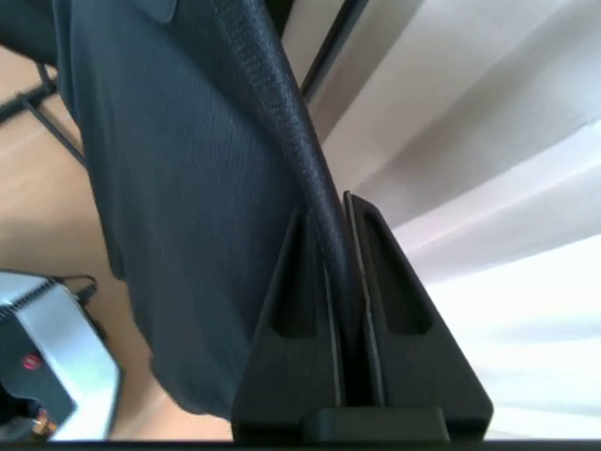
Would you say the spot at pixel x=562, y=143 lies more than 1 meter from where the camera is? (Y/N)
N
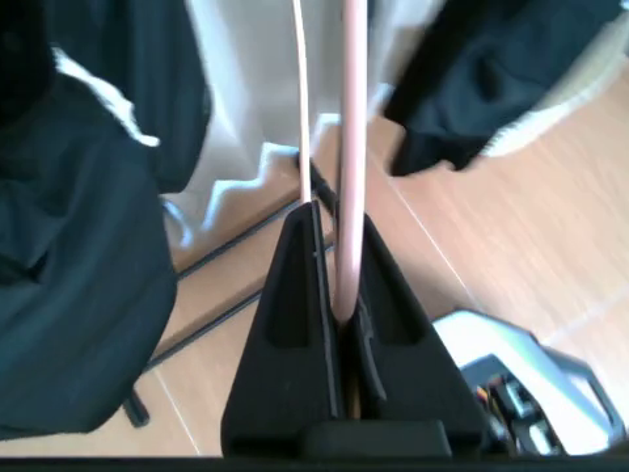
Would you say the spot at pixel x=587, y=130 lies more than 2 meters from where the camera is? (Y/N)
N
